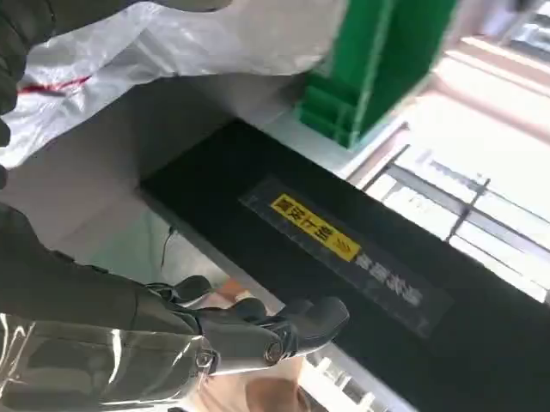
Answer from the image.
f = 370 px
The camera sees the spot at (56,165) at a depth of 30.5 cm.
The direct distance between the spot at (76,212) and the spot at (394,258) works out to 30.6 cm.
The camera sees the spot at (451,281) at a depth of 33.3 cm.
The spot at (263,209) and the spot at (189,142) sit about 12.3 cm from each other.
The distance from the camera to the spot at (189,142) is 42.3 cm.
